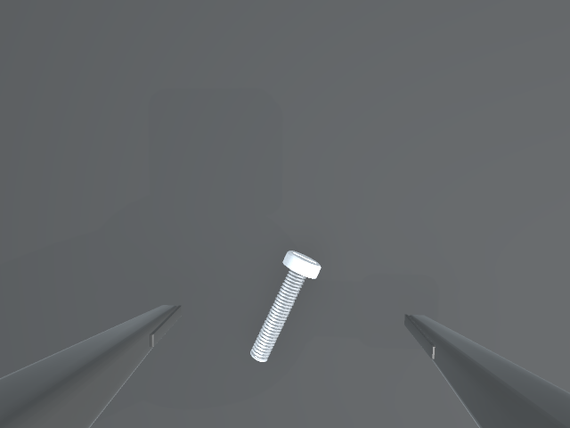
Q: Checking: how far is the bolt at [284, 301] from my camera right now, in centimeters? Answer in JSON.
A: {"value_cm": 14.3}
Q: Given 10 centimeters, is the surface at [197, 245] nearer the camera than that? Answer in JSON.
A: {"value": false}
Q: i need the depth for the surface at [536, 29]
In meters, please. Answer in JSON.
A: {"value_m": 0.143}
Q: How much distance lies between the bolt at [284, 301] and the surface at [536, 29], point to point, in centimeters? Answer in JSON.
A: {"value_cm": 15.0}
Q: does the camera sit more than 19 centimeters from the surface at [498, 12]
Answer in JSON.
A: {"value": false}
